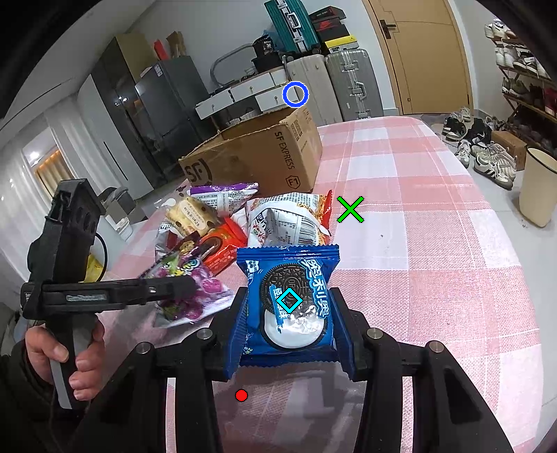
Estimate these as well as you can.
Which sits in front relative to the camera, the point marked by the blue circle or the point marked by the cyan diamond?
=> the point marked by the cyan diamond
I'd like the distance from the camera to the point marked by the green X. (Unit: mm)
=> ~265mm
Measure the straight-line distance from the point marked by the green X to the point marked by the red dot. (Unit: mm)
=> ~242mm
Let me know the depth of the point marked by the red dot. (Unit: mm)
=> ~144mm
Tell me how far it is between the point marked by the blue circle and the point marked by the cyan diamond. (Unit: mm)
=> ~2086mm
